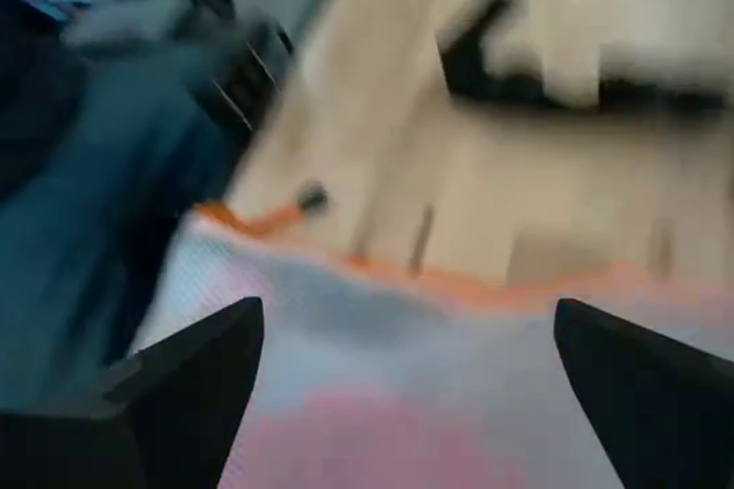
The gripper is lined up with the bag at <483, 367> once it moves 3.8 cm right and 6.5 cm down.
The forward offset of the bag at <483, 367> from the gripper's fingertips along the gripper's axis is 7.0 cm.
